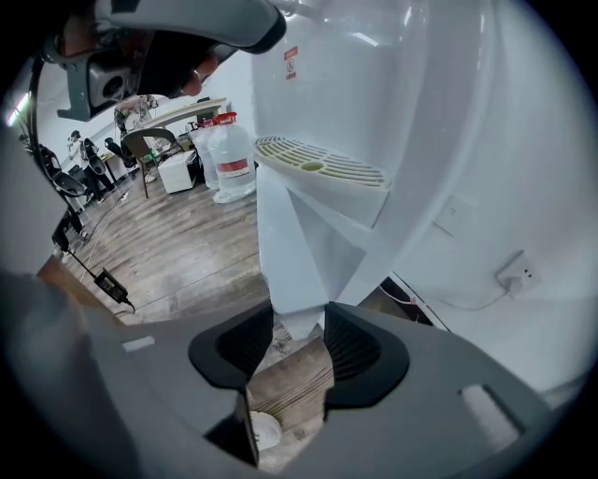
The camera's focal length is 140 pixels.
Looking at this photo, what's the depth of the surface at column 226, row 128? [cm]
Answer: 61.8 centimetres
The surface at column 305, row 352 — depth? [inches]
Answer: 13.0 inches
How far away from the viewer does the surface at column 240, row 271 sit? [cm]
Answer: 51.0 centimetres
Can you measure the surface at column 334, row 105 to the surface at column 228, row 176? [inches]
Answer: 33.2 inches
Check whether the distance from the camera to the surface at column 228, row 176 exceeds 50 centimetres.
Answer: yes
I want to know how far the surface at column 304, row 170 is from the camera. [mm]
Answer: 105 millimetres
